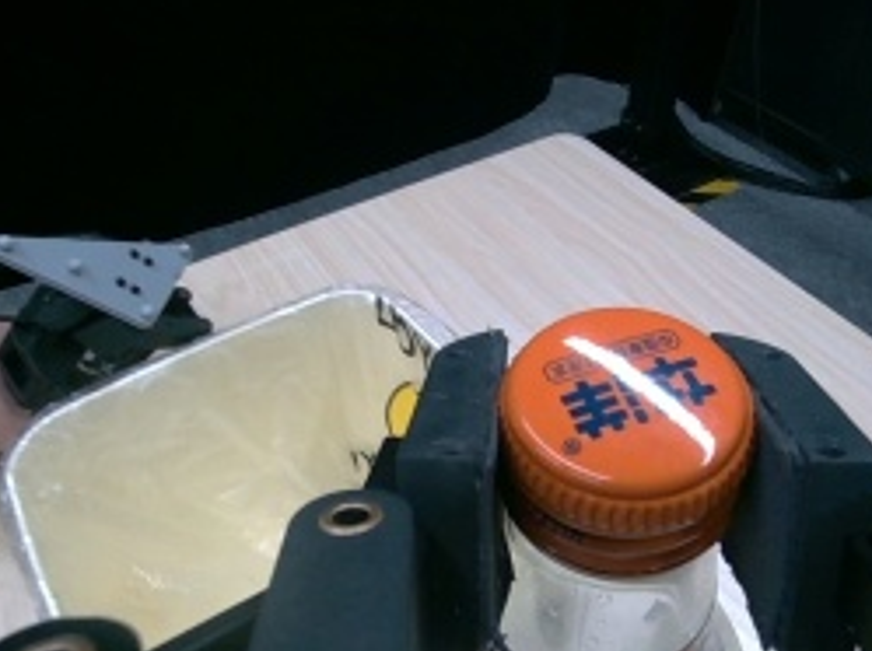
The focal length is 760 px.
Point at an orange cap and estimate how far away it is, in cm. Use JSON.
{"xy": [628, 404], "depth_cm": 8.2}
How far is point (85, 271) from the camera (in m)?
0.35
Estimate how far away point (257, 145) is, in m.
1.36
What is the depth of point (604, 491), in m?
0.07
